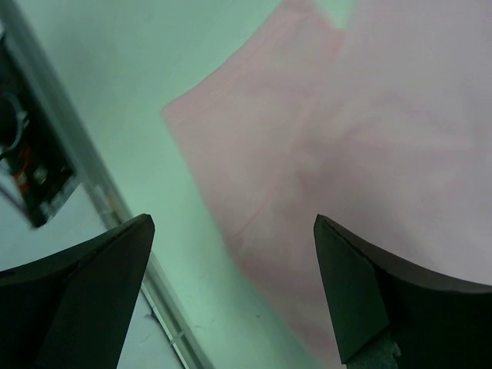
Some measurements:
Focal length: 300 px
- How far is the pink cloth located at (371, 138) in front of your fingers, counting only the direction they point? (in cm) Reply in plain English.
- Looking down the gripper's axis, the fingertips are behind the pink cloth located at (371, 138) by 6.7 cm.
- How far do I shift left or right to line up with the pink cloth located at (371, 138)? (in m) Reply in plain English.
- The sideways correction needed to align the end effector with the pink cloth located at (371, 138) is 0.087 m right.
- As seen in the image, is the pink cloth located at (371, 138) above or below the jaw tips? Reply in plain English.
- In the image, the pink cloth located at (371, 138) is above the jaw tips.
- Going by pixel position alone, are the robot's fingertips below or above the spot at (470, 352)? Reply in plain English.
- In the image, the robot's fingertips are above the spot at (470, 352).
